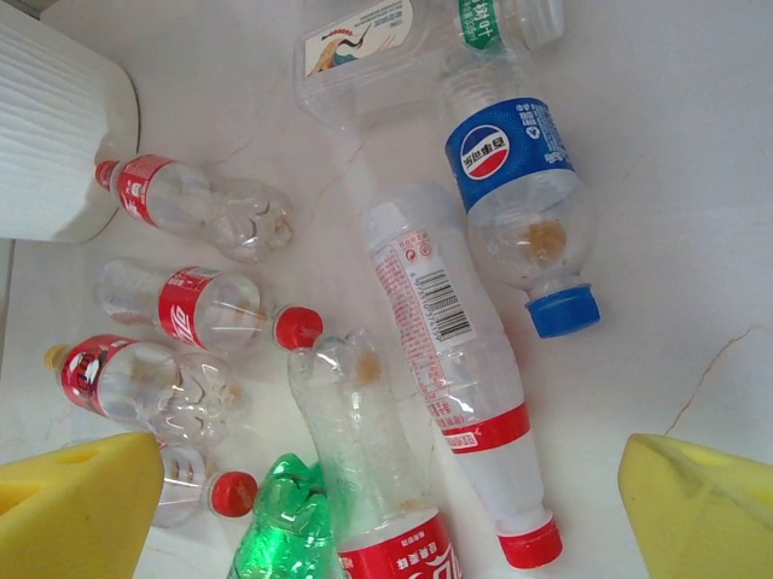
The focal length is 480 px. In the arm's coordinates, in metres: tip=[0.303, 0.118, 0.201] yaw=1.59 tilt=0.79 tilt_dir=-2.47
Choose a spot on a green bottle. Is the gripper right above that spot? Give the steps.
Green bottle: pixel (284, 531)
Where the gripper would land: (572, 392)
Gap right in the picture ≈ -0.160 m
Gap up in the picture ≈ -0.087 m
Picture right, in the arm's axes = (cos(yaw), sin(yaw)) = (cos(1.59), sin(1.59)) = (-0.019, 1.000)
Picture up, in the arm's axes = (-sin(yaw), cos(yaw)) = (-1.000, -0.019)
Move = gap right × picture right + gap up × picture up = -0.160 × (-0.019, 1.000) + (-0.087) × (-1.000, -0.019) = (0.090, -0.158) m
Target = tip + move = (0.303, 0.118) + (0.090, -0.158) = (0.393, -0.040) m
Distance to move = √(0.090² + (-0.158)²) = 0.182 m
Lined up (within 0.02 m)? 0.182 ≥ 0.02, so no
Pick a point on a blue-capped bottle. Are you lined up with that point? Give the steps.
Blue-capped bottle: pixel (519, 205)
Where the gripper would land: (572, 392)
Gap right in the picture ≈ -0.010 m
Gap up in the picture ≈ 0.089 m
Picture right, in the arm's axes = (cos(yaw), sin(yaw)) = (cos(1.59), sin(1.59)) = (-0.019, 1.000)
Picture up, in the arm's axes = (-sin(yaw), cos(yaw)) = (-1.000, -0.019)
Move = gap right × picture right + gap up × picture up = -0.010 × (-0.019, 1.000) + 0.089 × (-1.000, -0.019) = (-0.089, -0.012) m
Target = tip + move = (0.303, 0.118) + (-0.089, -0.012) = (0.214, 0.106) m
Distance to move = √((-0.089)² + (-0.012)²) = 0.090 m
Lined up (within 0.02 m)? 0.090 ≥ 0.02, so no
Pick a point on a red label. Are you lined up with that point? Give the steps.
Red label: pixel (402, 554)
Where the gripper would land: (572, 392)
Gap right in the picture ≈ -0.076 m
Gap up in the picture ≈ -0.081 m
Picture right, in the arm's axes = (cos(yaw), sin(yaw)) = (cos(1.59), sin(1.59)) = (-0.019, 1.000)
Picture up, in the arm's axes = (-sin(yaw), cos(yaw)) = (-1.000, -0.019)
Move = gap right × picture right + gap up × picture up = -0.076 × (-0.019, 1.000) + (-0.081) × (-1.000, -0.019) = (0.082, -0.074) m
Target = tip + move = (0.303, 0.118) + (0.082, -0.074) = (0.385, 0.044) m
Distance to move = √(0.082² + (-0.074)²) = 0.110 m
Lined up (within 0.02 m)? 0.110 ≥ 0.02, so no
